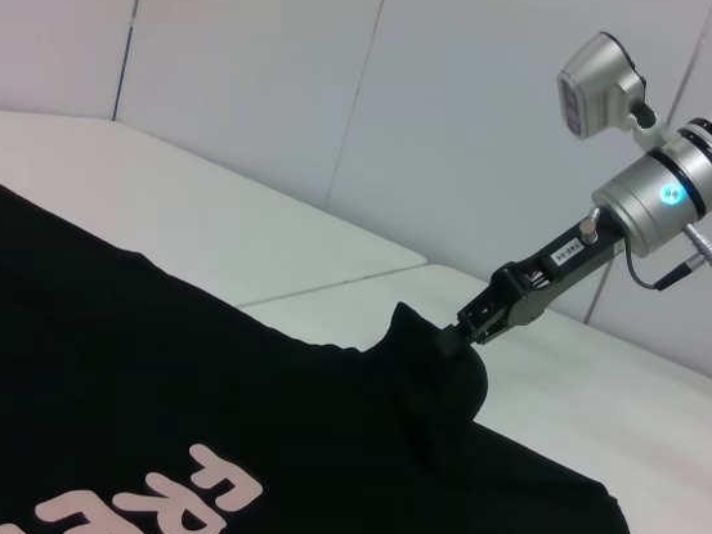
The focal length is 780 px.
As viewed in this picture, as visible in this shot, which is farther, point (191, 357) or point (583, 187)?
point (583, 187)

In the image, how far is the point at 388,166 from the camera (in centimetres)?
94.4

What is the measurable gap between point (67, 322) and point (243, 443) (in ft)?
0.50

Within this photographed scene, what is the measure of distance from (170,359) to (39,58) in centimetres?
66.8

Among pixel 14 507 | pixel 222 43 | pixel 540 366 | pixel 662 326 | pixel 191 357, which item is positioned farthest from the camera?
pixel 222 43

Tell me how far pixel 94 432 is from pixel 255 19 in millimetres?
737

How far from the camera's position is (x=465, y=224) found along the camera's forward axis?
0.91 meters

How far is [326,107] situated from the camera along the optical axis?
971mm

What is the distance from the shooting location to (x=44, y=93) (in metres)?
1.01

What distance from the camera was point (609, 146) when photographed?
818 millimetres

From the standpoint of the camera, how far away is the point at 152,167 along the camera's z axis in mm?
930

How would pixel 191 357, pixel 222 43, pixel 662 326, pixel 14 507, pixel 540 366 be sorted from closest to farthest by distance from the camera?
pixel 14 507
pixel 191 357
pixel 540 366
pixel 662 326
pixel 222 43

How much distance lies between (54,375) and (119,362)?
40 millimetres

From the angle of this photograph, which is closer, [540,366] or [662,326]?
[540,366]

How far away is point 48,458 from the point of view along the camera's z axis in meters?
0.35

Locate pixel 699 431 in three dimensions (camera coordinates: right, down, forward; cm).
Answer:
(27.7, 13.3, 63.7)

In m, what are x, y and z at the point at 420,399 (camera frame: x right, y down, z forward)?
(0.040, 0.083, 0.490)

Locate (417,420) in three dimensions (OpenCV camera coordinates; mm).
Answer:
(37, 92, 471)

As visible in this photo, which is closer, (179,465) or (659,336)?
(179,465)

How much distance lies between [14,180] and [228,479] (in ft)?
1.59

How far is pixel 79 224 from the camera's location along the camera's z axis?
67.7cm

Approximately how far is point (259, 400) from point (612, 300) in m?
0.51

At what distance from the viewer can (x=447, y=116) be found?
90.0cm
